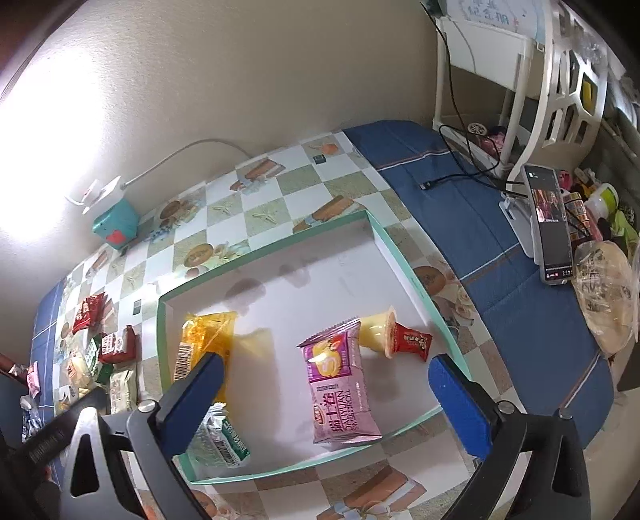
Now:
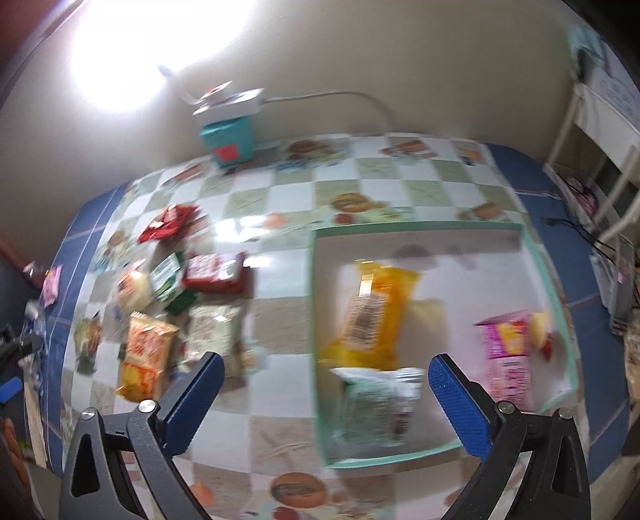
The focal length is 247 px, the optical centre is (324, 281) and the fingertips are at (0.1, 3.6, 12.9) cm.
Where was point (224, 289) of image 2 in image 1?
[121, 358]
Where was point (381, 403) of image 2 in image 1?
[198, 433]
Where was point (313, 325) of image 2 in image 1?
[161, 378]
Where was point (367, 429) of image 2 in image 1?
[203, 453]
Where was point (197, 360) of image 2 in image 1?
[116, 414]
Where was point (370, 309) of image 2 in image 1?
[184, 359]
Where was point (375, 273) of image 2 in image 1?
[186, 326]
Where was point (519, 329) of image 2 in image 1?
[336, 346]
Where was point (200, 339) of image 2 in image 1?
[115, 398]
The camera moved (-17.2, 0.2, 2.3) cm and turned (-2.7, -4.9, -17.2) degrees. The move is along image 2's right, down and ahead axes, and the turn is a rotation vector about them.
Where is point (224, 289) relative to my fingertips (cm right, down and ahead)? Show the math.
Same point in image 1: (121, 358)
Lens distortion: too large to triangulate
Estimated depth ≈ 25.3 cm
Right of the camera ≈ -10.9 cm
Down from the camera ≈ 0.8 cm
From the fingertips = (right, down, depth) - fingertips = (-10.9, 0.8, 25.3) - (0.1, 3.6, 12.9) = (-11.0, -2.8, 12.4) cm
If I closed now, would that point be between the fingertips? no
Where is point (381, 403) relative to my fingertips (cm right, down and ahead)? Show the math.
Same point in image 1: (198, 433)
Lens distortion: too large to triangulate
Estimated depth ≈ 16.0 cm
Right of the camera ≈ 4.2 cm
Down from the camera ≈ 8.8 cm
From the fingertips = (right, down, depth) - fingertips = (4.2, 8.8, 16.0) - (0.1, 3.6, 12.9) = (4.1, 5.2, 3.1) cm
If I closed now, would that point be between the fingertips? no
